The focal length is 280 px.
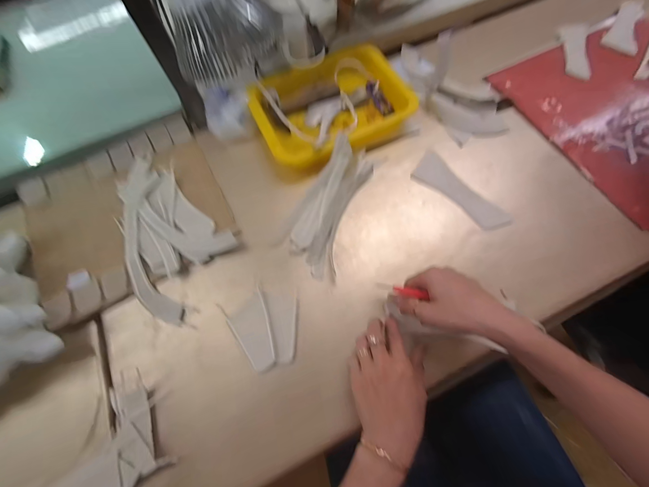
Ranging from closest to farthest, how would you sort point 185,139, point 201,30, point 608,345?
1. point 201,30
2. point 185,139
3. point 608,345

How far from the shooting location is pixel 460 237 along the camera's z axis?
0.398 m

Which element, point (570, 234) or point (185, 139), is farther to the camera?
point (185, 139)

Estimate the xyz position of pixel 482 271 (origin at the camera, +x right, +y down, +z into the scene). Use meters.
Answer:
(0.212, 0.038, 0.376)

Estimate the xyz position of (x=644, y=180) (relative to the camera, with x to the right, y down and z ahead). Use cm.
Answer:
(47.0, -9.3, 41.1)

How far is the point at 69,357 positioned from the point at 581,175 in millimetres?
770

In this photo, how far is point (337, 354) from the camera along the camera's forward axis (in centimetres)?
35.7

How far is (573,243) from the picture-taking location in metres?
0.388

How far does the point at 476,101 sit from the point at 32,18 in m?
0.919

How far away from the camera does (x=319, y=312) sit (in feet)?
1.241

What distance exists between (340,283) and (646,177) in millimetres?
478

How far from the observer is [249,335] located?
36.7cm

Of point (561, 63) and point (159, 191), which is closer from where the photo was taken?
point (159, 191)

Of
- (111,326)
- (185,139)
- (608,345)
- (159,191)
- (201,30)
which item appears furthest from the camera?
(608,345)

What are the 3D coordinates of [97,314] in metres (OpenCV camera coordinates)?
(-0.312, 0.098, 0.384)

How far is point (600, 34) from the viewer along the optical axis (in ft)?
1.797

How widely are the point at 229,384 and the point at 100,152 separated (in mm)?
439

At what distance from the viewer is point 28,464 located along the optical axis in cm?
31.9

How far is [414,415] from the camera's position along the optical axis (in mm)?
283

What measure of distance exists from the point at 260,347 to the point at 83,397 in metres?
0.226

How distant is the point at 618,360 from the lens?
0.610 metres

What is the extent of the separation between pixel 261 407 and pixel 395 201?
336 millimetres

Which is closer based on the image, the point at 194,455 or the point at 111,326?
the point at 194,455
